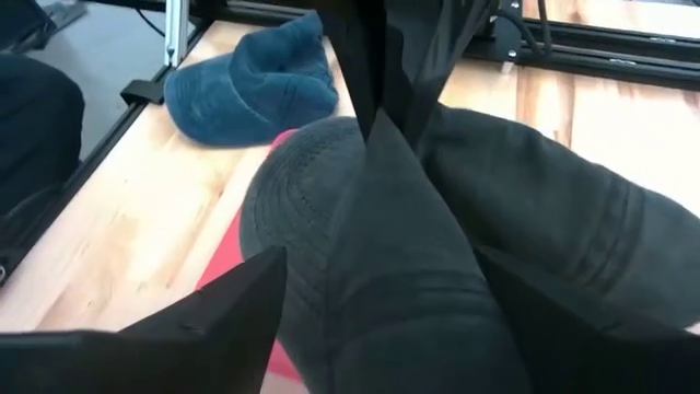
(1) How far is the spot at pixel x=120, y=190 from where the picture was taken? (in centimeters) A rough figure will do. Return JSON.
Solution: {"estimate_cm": 37}
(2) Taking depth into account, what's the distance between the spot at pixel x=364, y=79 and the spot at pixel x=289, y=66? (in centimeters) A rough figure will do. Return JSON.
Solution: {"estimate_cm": 34}
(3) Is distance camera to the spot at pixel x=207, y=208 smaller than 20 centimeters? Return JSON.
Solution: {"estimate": false}
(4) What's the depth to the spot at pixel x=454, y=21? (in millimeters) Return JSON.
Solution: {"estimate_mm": 93}
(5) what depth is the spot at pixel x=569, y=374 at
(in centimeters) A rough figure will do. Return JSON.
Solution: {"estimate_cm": 6}
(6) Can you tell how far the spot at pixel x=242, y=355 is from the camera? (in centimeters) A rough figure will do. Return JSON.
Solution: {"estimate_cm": 7}
